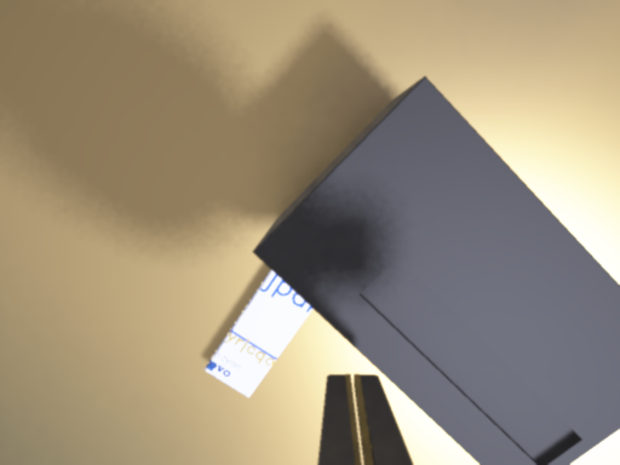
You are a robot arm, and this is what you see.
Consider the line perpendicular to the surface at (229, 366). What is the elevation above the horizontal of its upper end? 90°
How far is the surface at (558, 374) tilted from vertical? 90°
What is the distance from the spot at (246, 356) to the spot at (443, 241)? 11.1 centimetres
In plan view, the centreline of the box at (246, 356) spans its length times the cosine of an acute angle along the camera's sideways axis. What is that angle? 56°
